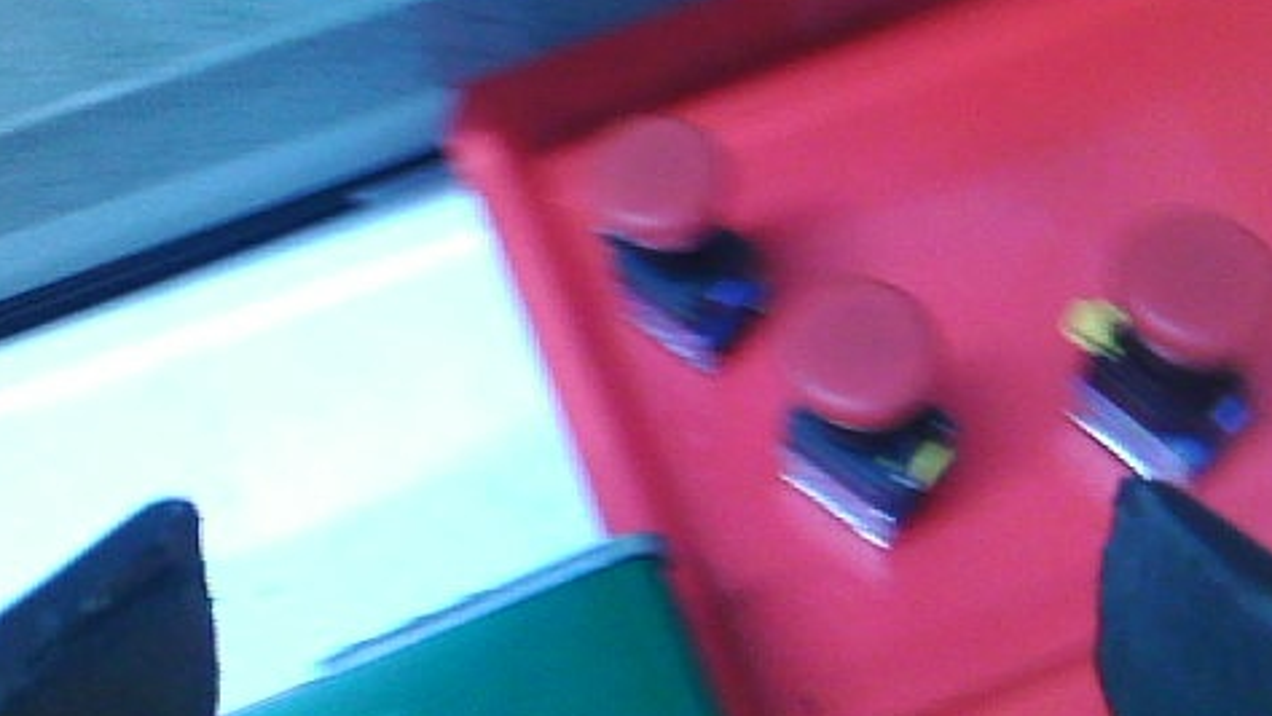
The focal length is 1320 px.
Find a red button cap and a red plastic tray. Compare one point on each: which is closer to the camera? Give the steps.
Red button cap: pixel (661, 164), depth ≈ 34.4 cm
Red plastic tray: pixel (1267, 30), depth ≈ 43.7 cm
Compare the depths: 34.4 < 43.7
Closer: red button cap
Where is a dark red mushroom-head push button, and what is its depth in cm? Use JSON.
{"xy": [868, 441], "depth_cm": 32.7}
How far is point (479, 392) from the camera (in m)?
0.403
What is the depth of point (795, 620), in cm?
35.1
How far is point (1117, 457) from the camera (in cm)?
36.4
